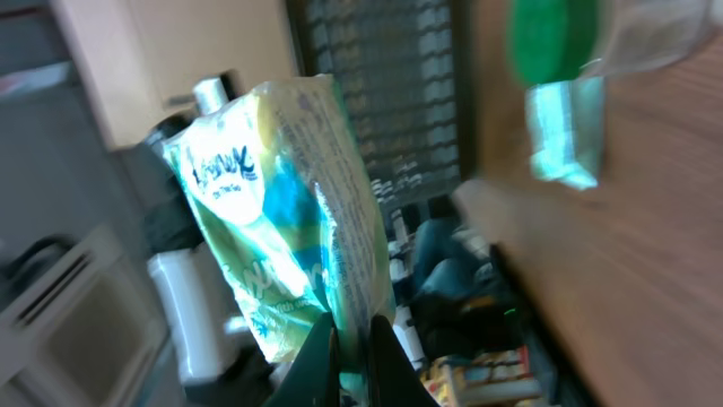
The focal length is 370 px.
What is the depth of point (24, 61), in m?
2.022
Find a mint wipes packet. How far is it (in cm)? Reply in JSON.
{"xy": [264, 159], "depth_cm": 7.3}
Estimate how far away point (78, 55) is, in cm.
147.3
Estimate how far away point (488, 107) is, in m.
0.563
